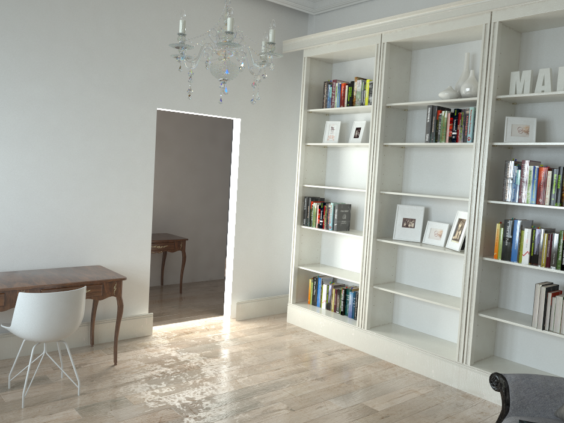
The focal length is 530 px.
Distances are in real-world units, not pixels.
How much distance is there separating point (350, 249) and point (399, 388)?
165 cm

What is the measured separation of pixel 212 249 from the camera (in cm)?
710

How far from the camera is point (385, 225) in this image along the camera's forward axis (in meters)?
4.66

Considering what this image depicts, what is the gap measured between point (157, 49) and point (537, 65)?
3031 mm

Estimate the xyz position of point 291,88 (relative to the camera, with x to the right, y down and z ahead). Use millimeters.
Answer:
(98, -1296, 5605)

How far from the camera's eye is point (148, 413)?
3252 millimetres

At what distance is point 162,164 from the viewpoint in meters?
6.51

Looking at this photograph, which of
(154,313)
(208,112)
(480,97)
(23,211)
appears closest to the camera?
(480,97)

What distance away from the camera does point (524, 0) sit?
3.51m

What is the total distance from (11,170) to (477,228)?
3434mm

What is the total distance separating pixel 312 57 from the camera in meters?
5.16

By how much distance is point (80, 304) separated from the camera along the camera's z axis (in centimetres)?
337

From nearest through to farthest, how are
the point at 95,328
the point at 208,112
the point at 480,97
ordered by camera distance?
the point at 480,97
the point at 95,328
the point at 208,112

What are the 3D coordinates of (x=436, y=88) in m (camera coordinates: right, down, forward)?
(1.30, -1.04, 4.48)

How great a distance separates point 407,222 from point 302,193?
117cm

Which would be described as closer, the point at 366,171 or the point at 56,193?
the point at 56,193

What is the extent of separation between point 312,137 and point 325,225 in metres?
0.91

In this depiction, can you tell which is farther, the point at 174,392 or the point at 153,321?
the point at 153,321

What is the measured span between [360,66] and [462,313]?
2.52 metres

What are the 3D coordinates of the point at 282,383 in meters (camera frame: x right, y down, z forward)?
(0.01, 1.23, 3.83)

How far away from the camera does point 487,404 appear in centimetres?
369

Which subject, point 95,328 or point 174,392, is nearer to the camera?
point 174,392

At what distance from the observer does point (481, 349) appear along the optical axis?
3.98 m
